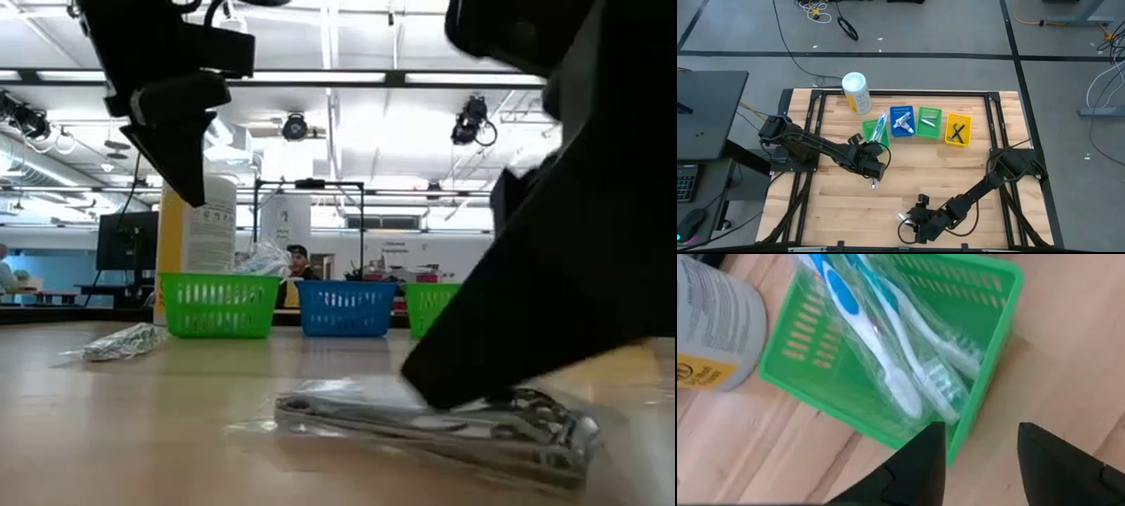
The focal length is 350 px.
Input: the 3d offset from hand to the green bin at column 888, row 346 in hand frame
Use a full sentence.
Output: I can touch the green bin at column 888, row 346 with my fingertips by moving 4.9 centimetres left, 0.5 centimetres up and 10.3 centimetres forward.
